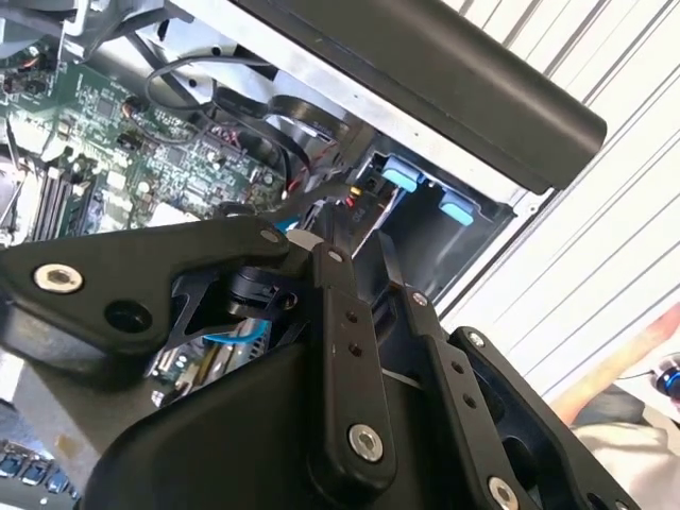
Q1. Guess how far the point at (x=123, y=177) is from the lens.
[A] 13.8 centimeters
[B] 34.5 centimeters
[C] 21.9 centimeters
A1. [B]

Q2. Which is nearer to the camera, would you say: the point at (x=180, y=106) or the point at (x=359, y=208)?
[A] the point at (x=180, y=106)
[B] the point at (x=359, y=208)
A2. [B]

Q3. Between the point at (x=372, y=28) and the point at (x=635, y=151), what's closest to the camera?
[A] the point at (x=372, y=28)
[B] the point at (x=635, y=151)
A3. [A]

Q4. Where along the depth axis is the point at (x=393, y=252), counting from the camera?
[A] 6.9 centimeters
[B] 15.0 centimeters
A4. [B]

